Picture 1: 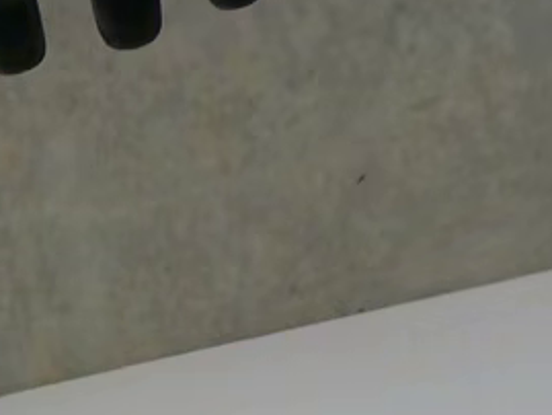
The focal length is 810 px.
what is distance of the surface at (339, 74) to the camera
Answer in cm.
59.3
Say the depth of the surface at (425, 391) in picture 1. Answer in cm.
44.8
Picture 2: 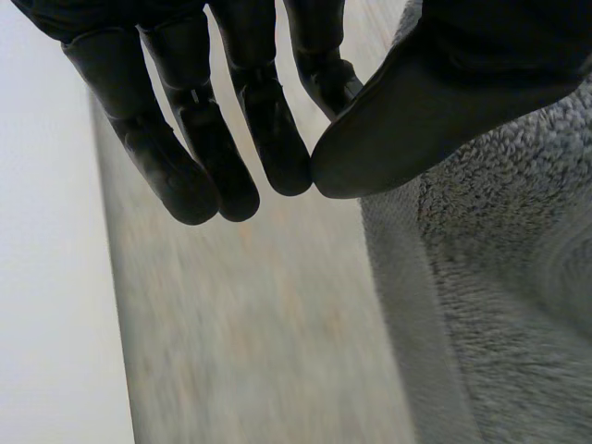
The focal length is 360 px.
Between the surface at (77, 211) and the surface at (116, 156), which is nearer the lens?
surface at (77, 211)
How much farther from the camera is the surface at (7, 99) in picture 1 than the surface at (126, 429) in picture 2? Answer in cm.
9.6
